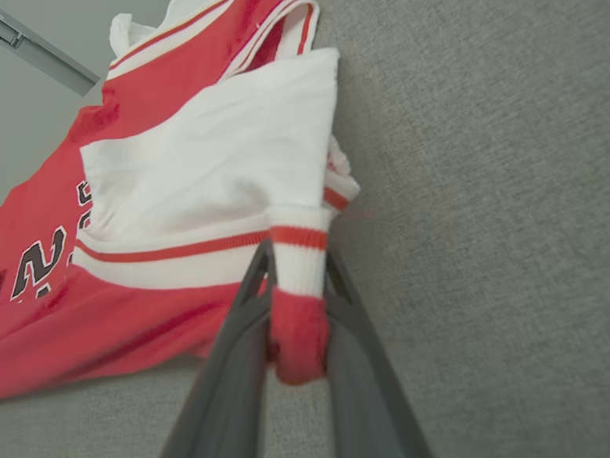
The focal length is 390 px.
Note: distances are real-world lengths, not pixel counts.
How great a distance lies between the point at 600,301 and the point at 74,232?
266 mm

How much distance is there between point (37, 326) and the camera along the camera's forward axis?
0.202 m

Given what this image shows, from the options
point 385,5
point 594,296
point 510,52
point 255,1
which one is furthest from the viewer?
point 255,1

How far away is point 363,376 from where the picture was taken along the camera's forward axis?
65 mm

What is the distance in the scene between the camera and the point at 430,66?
0.458ft

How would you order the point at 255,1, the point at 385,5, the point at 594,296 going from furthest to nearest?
the point at 255,1
the point at 385,5
the point at 594,296

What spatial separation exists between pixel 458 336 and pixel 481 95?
76 mm

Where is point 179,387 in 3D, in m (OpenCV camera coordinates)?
(-0.054, 0.068, 0.165)

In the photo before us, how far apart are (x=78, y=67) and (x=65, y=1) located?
13.7 cm

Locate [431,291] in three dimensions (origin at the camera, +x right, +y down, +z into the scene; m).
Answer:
(0.038, 0.019, 0.120)

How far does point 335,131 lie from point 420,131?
0.114 feet

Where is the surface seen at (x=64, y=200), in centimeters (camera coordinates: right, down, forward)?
(-17.6, -2.0, 27.0)

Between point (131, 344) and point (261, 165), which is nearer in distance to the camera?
point (261, 165)

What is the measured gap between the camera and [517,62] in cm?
12.3

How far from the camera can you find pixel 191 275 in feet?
0.479

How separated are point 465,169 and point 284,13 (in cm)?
11.8

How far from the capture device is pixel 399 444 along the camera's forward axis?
0.056 meters

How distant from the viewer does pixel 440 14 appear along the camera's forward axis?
144 millimetres

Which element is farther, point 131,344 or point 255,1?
point 255,1

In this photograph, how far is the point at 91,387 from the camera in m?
0.201

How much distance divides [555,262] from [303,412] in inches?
3.56

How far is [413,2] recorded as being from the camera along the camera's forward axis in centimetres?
15.3

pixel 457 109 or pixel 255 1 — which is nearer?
pixel 457 109
